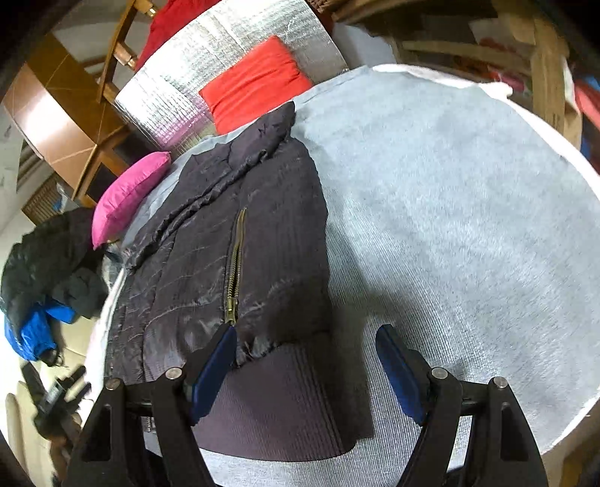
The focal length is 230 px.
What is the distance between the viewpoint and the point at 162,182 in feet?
2.005

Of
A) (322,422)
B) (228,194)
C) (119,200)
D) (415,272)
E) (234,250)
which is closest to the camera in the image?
(322,422)

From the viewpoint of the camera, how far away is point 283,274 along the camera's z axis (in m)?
0.164

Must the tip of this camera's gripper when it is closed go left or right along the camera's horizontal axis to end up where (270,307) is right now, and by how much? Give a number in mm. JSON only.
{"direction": "left", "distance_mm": 23}

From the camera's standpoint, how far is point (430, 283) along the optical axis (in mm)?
134

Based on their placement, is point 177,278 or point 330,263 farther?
point 177,278

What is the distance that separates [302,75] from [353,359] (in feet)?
2.906

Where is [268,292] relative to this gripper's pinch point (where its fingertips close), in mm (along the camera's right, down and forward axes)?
(-25, -17, 32)

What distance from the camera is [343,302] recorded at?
161mm

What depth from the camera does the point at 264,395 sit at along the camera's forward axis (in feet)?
0.429

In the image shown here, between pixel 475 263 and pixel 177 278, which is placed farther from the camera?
pixel 177 278

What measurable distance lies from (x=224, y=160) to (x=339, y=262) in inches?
12.23

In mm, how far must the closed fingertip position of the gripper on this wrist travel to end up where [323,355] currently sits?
25

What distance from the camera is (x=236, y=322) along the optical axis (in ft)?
0.560

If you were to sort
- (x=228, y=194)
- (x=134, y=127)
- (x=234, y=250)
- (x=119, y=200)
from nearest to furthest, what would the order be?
(x=234, y=250) < (x=228, y=194) < (x=119, y=200) < (x=134, y=127)

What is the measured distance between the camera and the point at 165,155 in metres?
0.563

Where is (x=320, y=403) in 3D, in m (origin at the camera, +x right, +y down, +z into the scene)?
(0.010, 0.081, 0.116)

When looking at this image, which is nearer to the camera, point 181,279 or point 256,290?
point 256,290

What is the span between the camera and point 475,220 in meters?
0.129

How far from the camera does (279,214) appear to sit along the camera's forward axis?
0.655 feet

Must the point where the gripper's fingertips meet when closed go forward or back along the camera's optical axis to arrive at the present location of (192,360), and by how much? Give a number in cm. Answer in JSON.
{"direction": "back", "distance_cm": 5.1}

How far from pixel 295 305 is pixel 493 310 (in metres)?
0.127

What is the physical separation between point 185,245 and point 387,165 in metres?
0.278

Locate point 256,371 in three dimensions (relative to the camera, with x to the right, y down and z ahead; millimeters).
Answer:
(-31, 72, 141)

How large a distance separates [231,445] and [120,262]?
2.765ft

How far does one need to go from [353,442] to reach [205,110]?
1.199 m

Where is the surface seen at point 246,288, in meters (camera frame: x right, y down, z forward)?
(-0.044, 0.019, 0.176)
